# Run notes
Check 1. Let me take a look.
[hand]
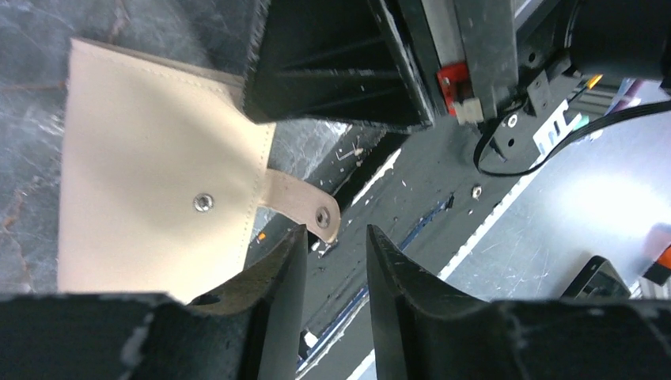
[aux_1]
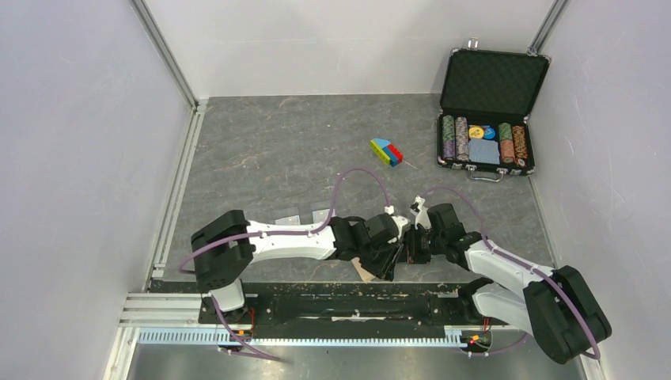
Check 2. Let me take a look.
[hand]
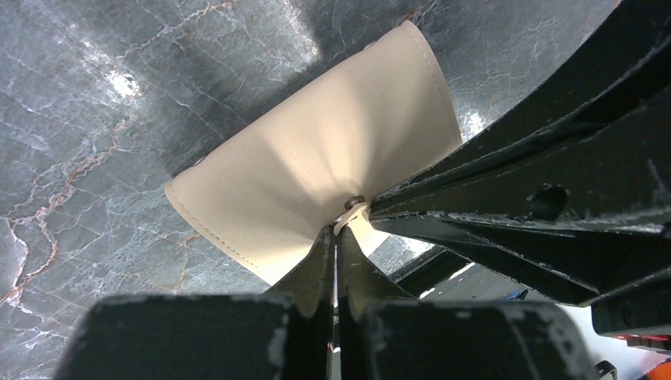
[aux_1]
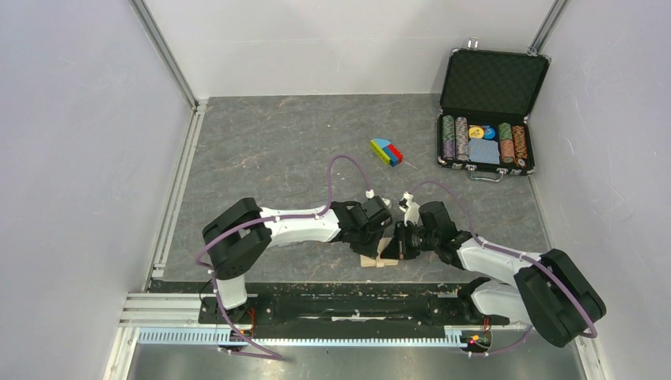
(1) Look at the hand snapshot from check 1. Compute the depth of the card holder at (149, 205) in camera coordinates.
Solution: 14.0 cm
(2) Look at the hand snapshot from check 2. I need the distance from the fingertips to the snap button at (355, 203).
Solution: 1.7 cm
